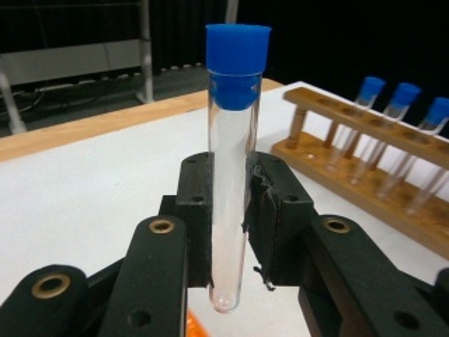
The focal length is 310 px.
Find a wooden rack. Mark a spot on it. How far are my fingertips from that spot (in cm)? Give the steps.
Where the fingertips would meet: pixel (227, 189), depth ≈ 11.4 cm
Wooden rack: pixel (446, 228), depth ≈ 28.3 cm
Forward = object depth - fingertip depth = 28.3 - 11.4 = 16.9 cm
Right of the fingertips ≈ 22.0 cm
Down from the fingertips ≈ 4.8 cm
Total distance = sqrt(forward^2 + right^2 + down^2) = sqrt(16.9^2 + 22.0^2 + 4.8^2) = 28.2 cm
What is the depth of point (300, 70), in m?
1.253
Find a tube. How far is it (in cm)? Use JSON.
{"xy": [236, 41], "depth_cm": 6.0}
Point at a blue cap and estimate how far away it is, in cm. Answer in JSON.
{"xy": [444, 107], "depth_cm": 24.7}
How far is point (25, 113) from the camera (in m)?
1.744
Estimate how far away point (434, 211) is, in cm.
30.1
